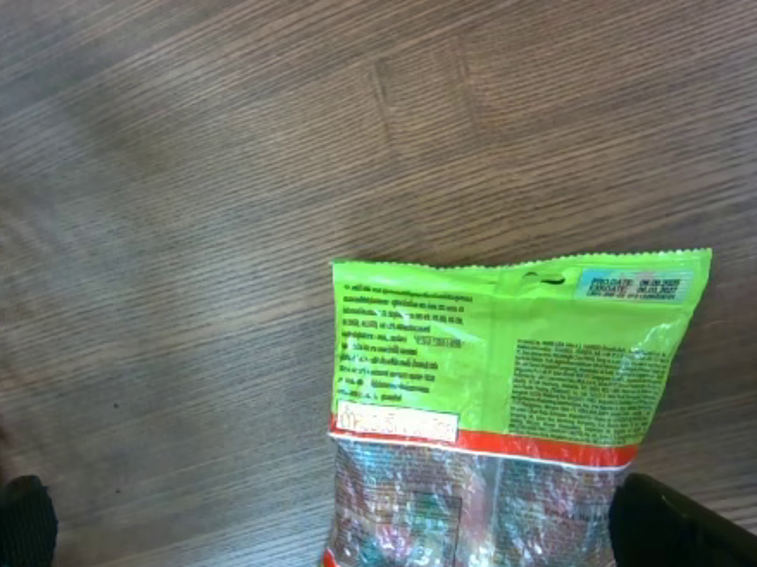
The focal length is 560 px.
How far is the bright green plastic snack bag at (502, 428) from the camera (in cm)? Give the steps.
Actual size ≈ 12.3 cm
Opposite edges: (332, 419), (642, 436)
Size in pixels = √((642 − 332)² + (436 − 419)²) = 310 px
Distance from the camera = focal length × actual size ÷ size in pixels = 560 × 12.3 ÷ 310 = 22.2 cm
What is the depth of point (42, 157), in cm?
26.6
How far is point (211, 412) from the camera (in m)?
0.271
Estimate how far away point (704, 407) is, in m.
0.240
